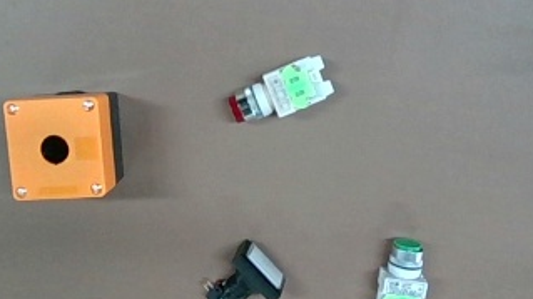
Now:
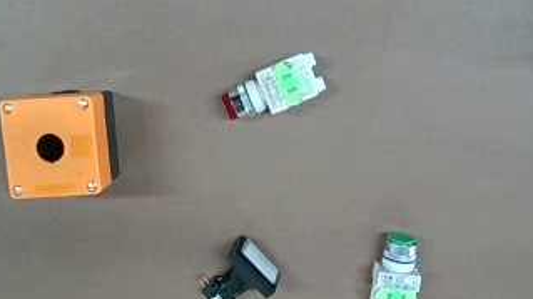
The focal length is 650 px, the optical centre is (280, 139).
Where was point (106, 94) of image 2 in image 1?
[111, 95]
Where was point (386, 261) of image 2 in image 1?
[393, 267]
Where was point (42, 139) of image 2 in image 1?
[46, 140]
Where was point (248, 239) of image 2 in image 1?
[253, 243]
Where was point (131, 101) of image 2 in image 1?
[136, 102]
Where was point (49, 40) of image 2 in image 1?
[54, 40]
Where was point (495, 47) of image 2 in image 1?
[505, 52]
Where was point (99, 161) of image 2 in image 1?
[104, 163]
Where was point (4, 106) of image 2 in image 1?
[8, 106]
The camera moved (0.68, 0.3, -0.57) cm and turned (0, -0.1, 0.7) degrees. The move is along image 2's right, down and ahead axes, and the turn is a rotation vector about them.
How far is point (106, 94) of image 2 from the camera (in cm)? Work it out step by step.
Same point in image 1: (111, 95)
Lens distortion: small
With the camera's turn undone = (111, 95) rotated by (0, 0.1, -0.7) degrees = (112, 97)
Parallax in x = 112 - 106 = 6 px, too small to triangulate
Depth by eye ~ 54.3 cm
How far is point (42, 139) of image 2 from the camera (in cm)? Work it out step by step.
Same point in image 1: (46, 140)
Lens distortion: small
With the camera's turn undone = (46, 140) rotated by (0, 0.1, -0.7) degrees = (47, 143)
Parallax in x = 47 - 42 = 5 px, too small to triangulate
Depth by eye ~ 49.6 cm
